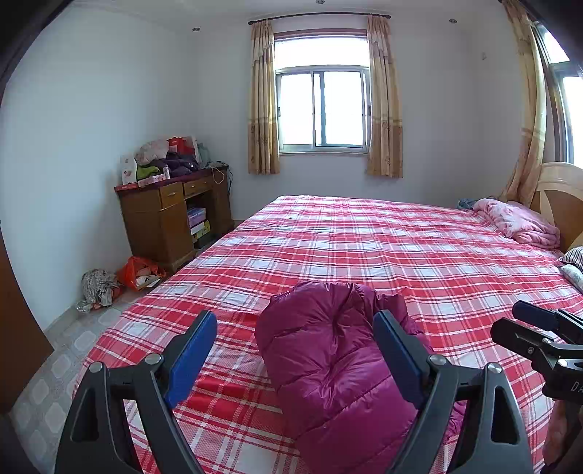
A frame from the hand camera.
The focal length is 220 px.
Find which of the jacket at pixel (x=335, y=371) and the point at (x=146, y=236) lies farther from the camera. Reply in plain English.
I'd go with the point at (x=146, y=236).

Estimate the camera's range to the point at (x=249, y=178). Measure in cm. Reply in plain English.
236.8 cm from the camera.

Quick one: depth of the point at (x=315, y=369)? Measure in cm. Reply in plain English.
Close to 23.0 cm.

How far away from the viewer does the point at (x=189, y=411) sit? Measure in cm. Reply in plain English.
I'd say 22.4 cm.

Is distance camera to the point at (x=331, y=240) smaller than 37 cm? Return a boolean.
False

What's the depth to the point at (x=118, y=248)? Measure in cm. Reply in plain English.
It's roughly 153.8 cm from the lens.

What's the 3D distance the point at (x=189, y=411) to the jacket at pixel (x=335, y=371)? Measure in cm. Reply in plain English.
I get 20.7 cm.

